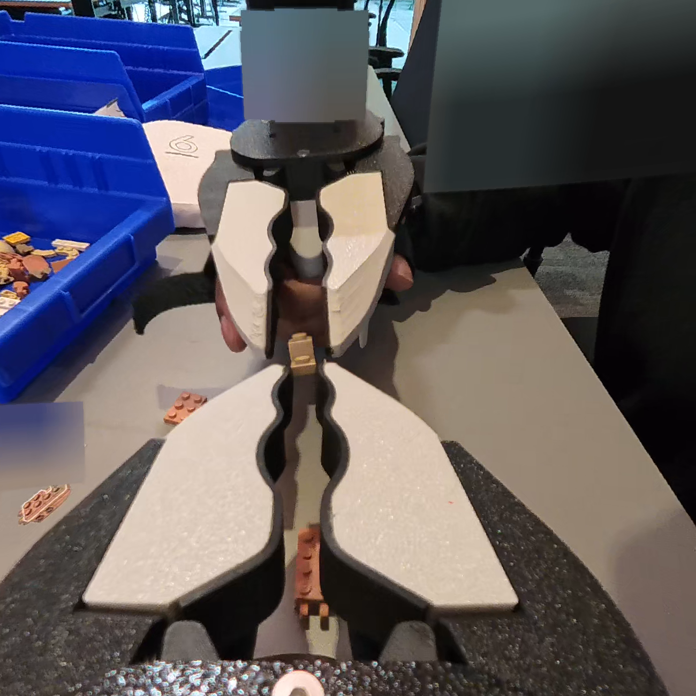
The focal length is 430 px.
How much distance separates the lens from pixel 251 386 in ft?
0.363

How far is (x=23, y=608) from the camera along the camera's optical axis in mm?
52

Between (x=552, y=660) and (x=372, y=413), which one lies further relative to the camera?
(x=372, y=413)

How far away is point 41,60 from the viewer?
471 millimetres

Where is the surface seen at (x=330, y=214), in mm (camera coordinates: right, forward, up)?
(-9, 183, 52)

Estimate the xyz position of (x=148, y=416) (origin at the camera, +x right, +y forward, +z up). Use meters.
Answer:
(-0.119, 0.239, -0.042)

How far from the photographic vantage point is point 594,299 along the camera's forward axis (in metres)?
1.986

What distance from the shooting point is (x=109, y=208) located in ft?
1.176

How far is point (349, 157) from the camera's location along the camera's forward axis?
20.6cm

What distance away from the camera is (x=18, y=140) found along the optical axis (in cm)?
34.2

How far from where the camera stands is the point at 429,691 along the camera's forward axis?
0.046 m

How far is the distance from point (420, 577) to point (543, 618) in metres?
0.017

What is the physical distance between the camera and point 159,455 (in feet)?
0.274

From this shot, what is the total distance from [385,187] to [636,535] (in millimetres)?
201

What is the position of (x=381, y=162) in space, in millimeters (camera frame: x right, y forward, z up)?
(12, 208, 80)

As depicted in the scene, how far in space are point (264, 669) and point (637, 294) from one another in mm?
322

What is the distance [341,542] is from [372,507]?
0.033 ft

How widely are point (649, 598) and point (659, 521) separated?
45 mm

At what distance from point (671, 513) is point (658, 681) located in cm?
21.5
